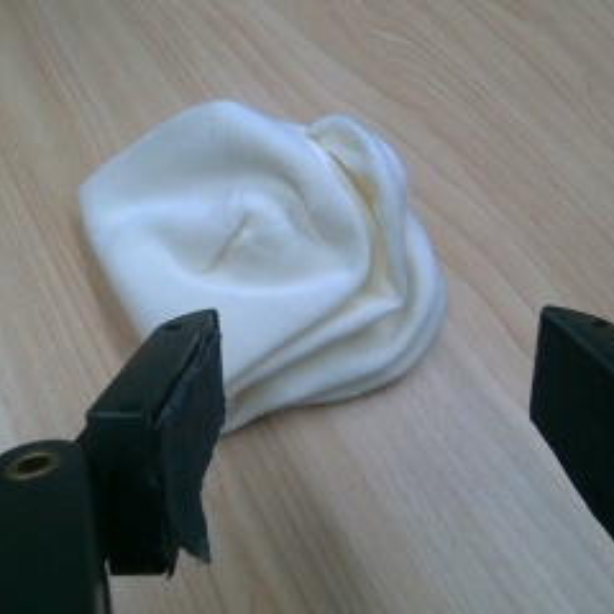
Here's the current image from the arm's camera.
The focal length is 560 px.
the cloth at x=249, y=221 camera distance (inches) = 6
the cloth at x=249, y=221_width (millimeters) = 86
